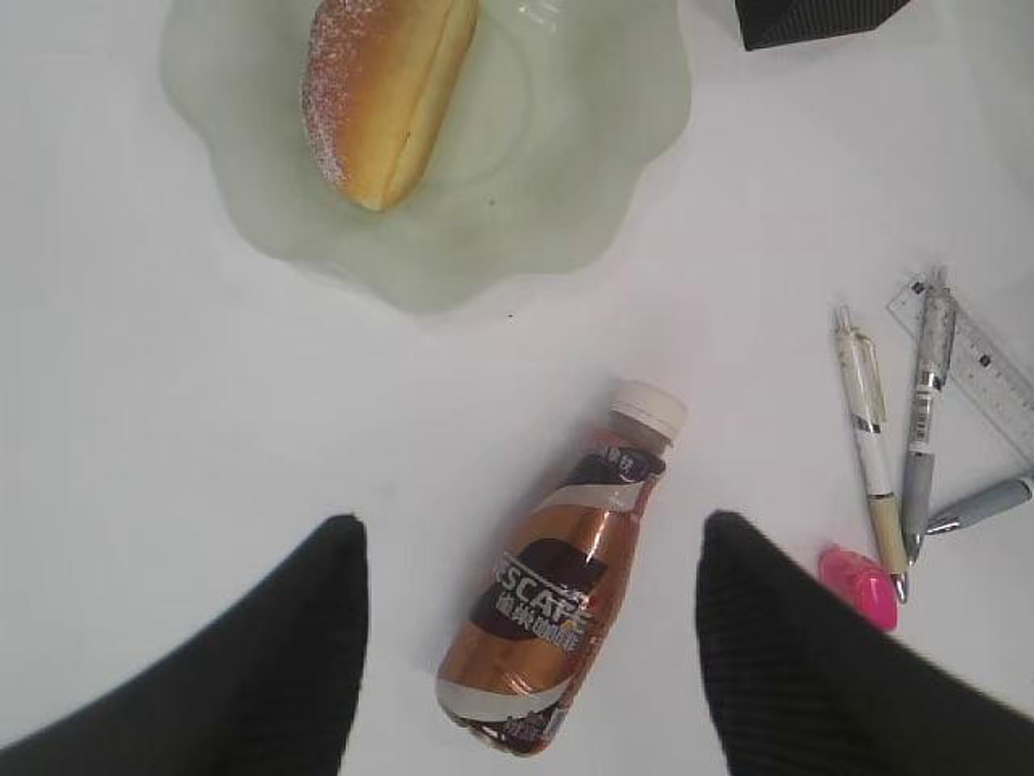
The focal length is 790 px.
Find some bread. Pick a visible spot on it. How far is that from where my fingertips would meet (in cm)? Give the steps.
Where the fingertips would meet: pixel (533, 571), depth ≈ 12.0 cm
Bread: pixel (385, 57), depth ≈ 32.3 cm
Ahead = object depth − fingertip depth = 32.3 − 12.0 = 20.3 cm
Right of the fingertips ≈ -5.6 cm
Down from the fingertips ≈ -15.5 cm
Straight-line distance = √(ahead² + right² + down²) = √(20.3² + (-5.6)² + (-15.5)²) = 26.1 cm
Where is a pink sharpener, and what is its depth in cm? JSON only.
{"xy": [849, 573], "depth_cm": 37.5}
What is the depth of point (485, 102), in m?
0.383
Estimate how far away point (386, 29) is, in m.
0.324
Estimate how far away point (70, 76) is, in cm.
36.7
